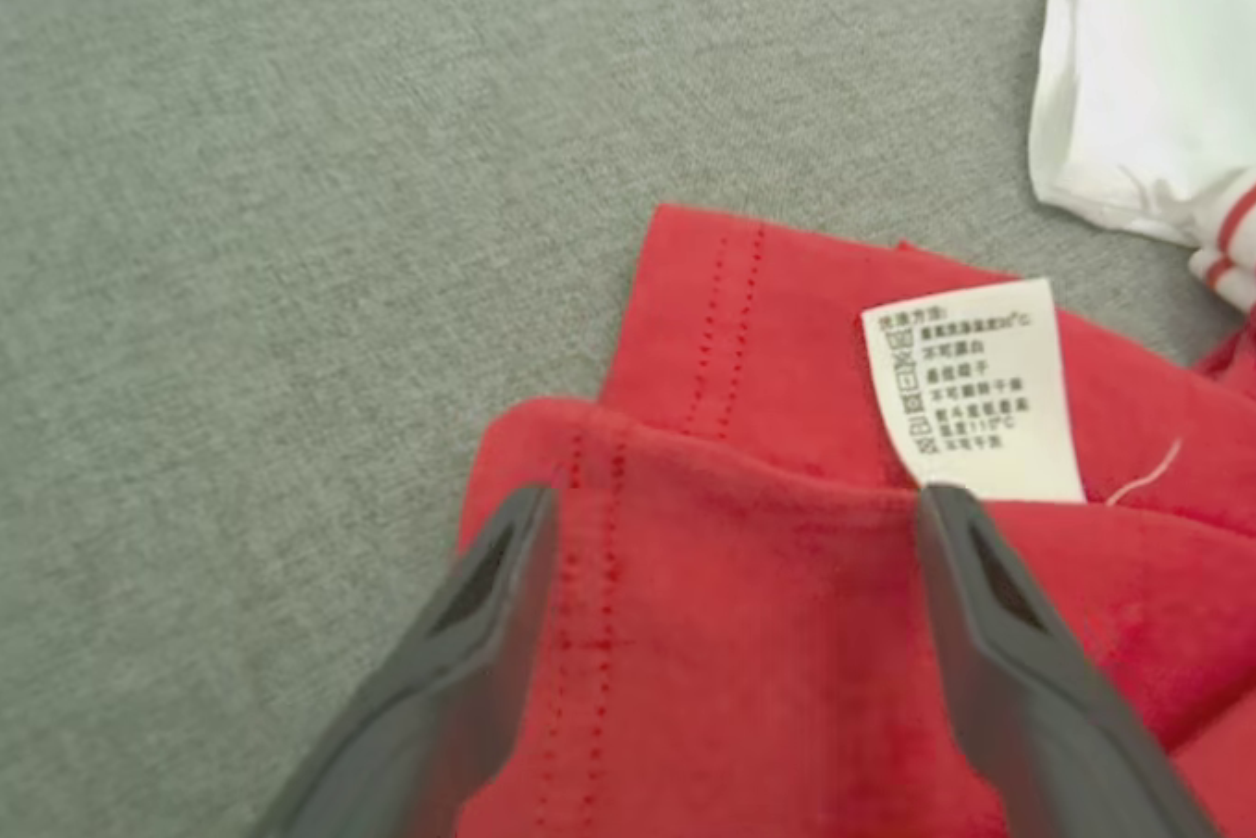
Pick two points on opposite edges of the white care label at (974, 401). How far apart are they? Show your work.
Real size ≈ 2.4 cm
Edge pixels: (883, 416), (1064, 388)
Size in the image = sqrt((1064 - 883)^2 + (416 - 388)^2) = 183 px
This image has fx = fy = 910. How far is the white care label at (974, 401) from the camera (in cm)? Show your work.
Distance = focal length * real size / size in the image = 910 * 2.4 / 183 = 11.9 cm
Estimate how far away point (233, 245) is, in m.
0.12
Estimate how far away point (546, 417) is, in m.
0.11
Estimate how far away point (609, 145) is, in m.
0.15
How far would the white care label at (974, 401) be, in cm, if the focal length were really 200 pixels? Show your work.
Distance = focal length * real size / size in the image = 200 * 2.4 / 183 = 2.6 cm
